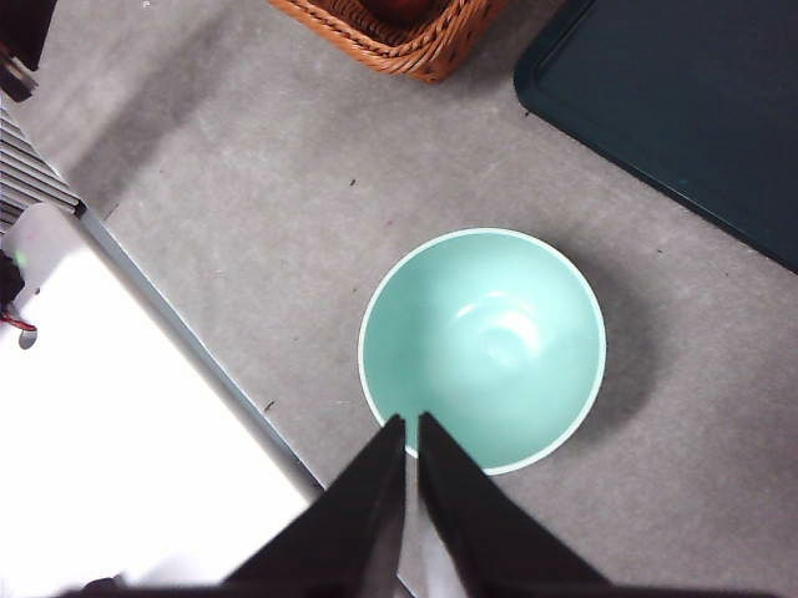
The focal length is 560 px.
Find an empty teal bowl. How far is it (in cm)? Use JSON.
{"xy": [483, 349], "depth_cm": 31.4}
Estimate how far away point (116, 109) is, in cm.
48.1
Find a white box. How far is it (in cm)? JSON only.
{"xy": [112, 411], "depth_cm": 39.7}
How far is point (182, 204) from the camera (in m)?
0.428
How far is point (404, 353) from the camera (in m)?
0.297
